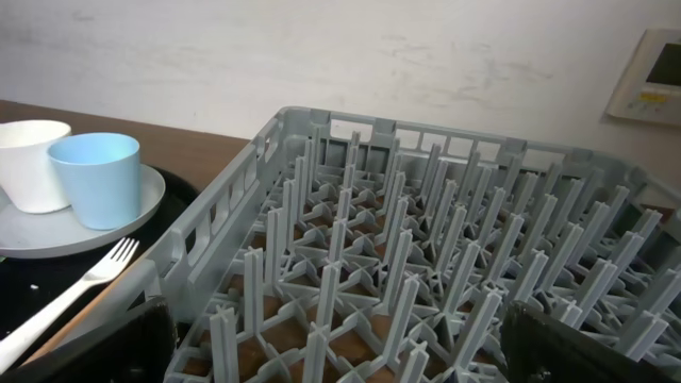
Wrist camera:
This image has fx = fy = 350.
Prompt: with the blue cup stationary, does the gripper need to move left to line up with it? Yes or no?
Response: Yes.

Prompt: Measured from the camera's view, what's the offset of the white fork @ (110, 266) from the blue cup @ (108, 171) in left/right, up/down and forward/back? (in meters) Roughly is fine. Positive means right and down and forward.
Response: (0.01, 0.09, -0.01)

